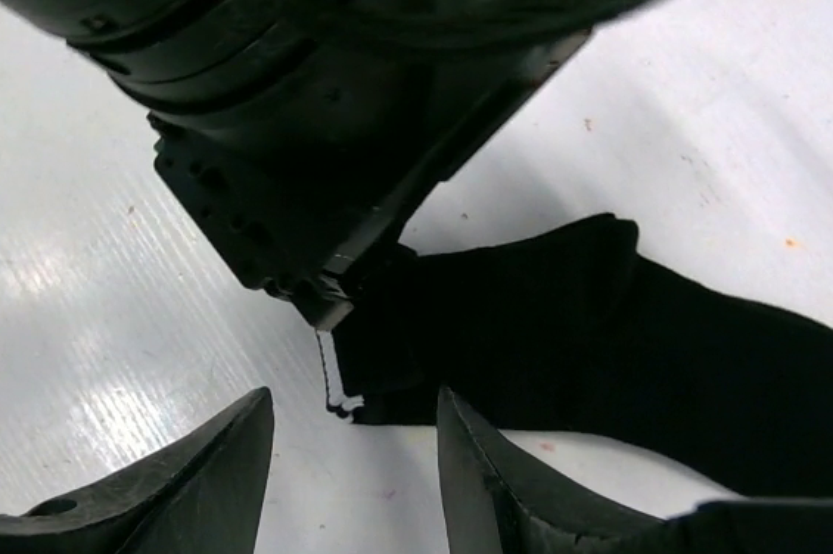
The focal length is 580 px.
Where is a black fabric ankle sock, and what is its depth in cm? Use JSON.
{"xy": [562, 332], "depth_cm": 24.0}
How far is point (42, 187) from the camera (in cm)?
24.3
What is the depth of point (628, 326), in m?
0.241
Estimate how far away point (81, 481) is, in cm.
22.4
